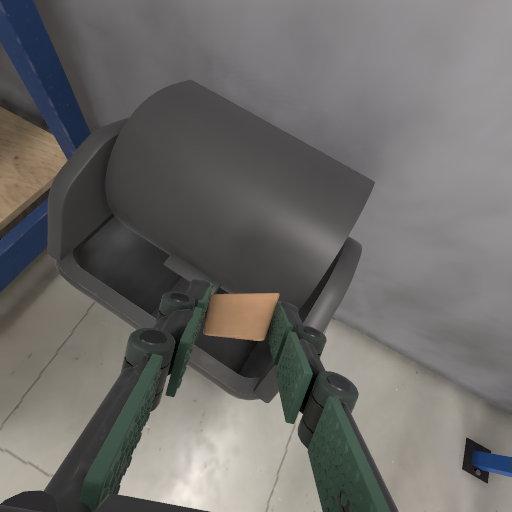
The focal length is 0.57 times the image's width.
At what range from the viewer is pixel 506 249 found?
0.386 m

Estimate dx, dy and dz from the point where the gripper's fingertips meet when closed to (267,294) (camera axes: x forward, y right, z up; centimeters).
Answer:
(2.1, 1.6, 1.4)

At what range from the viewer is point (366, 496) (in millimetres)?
72

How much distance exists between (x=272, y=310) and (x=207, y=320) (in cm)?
4.0

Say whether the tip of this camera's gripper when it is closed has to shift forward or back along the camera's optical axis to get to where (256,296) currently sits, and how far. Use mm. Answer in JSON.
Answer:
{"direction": "forward", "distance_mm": 19}

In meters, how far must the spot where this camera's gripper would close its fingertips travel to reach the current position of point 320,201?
0.180

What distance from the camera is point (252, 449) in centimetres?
64.2

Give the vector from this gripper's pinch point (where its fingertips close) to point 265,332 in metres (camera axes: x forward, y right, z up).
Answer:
(0.014, 0.014, -0.008)

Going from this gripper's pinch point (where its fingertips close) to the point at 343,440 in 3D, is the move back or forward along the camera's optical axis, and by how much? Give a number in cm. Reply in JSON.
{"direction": "back", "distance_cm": 7.8}

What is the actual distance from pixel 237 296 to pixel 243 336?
0.024 meters

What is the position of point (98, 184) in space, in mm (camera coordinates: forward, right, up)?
(341, -178, 81)

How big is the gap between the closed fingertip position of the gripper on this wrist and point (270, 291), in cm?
15.7

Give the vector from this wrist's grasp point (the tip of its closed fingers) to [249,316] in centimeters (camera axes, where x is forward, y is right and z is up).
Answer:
(1.5, 0.5, 0.1)

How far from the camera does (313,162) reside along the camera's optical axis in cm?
33.1

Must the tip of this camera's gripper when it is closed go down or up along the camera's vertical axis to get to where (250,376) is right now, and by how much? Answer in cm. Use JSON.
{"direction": "down", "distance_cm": 16.3}

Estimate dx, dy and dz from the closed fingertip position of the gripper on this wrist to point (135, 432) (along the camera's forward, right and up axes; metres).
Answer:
(-0.089, -0.022, -0.007)

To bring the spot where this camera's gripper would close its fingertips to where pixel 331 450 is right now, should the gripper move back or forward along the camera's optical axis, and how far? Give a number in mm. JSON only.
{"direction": "back", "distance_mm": 74}

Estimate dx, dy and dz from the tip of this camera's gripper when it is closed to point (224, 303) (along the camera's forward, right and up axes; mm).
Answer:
(15, -10, 9)

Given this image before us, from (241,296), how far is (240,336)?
0.077ft

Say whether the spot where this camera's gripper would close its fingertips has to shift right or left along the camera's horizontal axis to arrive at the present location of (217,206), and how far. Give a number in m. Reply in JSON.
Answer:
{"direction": "left", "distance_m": 0.031}
